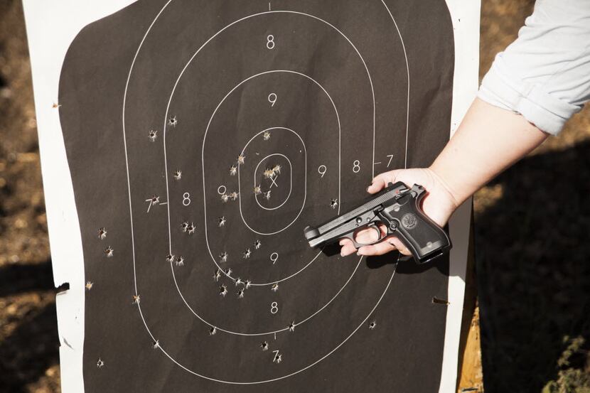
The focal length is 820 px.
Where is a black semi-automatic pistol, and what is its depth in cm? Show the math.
Location: (393, 219)
Opposite edges: (306, 227), (447, 234)
Apparent size = sqrt((447 - 306)**2 + (234 - 227)**2) = 141 px
Real size ~ 18.6 cm
Depth = focal length * real size / apparent size = 820 * 18.6 / 141 = 108.2 cm
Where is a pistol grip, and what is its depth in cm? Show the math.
Location: (416, 229)
Opposite edges: (395, 205), (438, 254)
Apparent size = sqrt((438 - 395)**2 + (254 - 205)**2) = 65 px
Real size ~ 8.6 cm
Depth = focal length * real size / apparent size = 820 * 8.6 / 65 = 108.5 cm
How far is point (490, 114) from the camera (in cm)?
105.9
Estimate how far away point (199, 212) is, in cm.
102.2
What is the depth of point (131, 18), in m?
0.932
